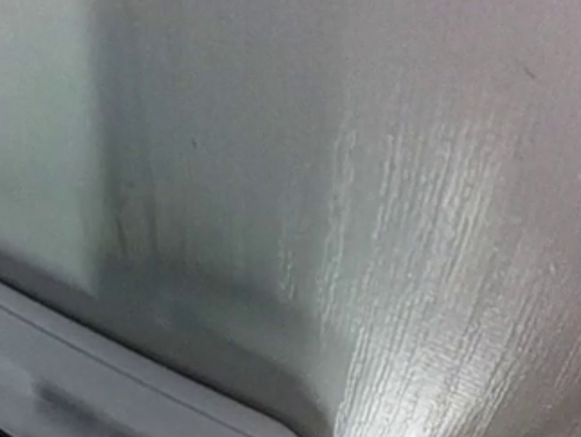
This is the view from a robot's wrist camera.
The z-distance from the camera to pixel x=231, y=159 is 6.3 centimeters.
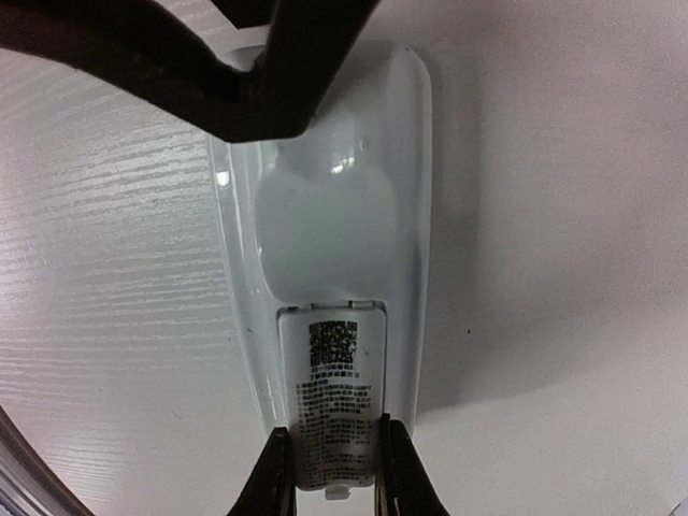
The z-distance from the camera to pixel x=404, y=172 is 8.1 centimeters.
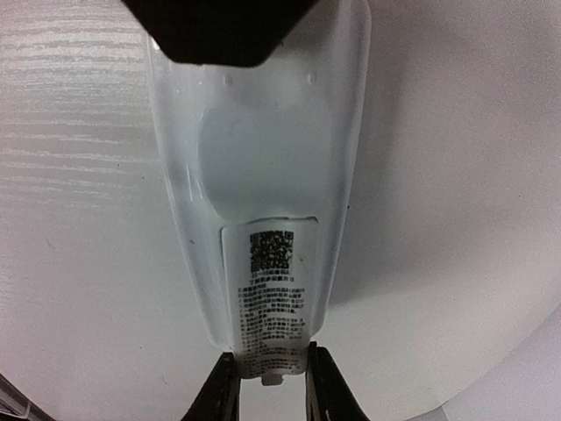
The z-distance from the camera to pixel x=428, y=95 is 8.4 centimeters.
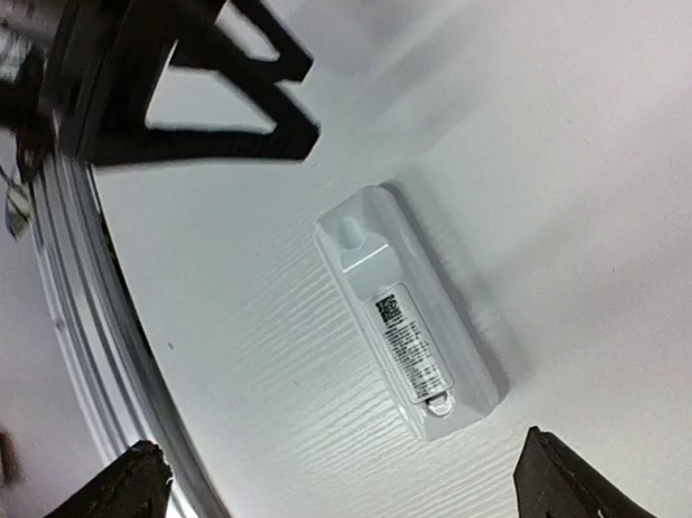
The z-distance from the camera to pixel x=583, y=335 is 19.4 centimeters.
